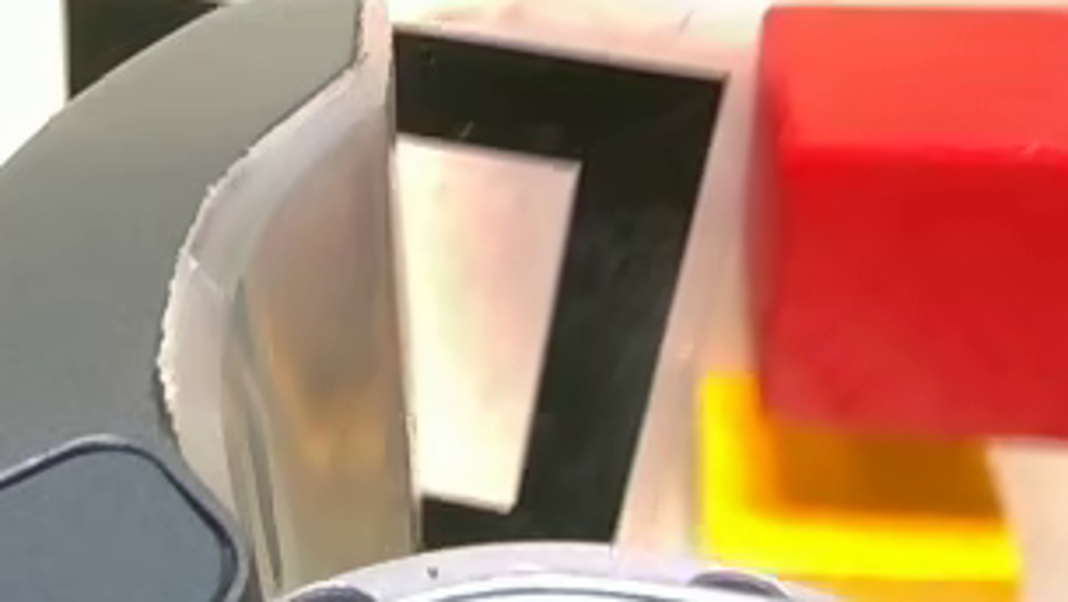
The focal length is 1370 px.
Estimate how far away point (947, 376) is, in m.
0.159
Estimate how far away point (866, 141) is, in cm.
14.9
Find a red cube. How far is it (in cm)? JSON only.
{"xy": [957, 166], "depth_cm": 14.6}
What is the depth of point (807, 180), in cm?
15.0
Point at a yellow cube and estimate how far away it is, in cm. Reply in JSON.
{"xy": [880, 519], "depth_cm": 18.4}
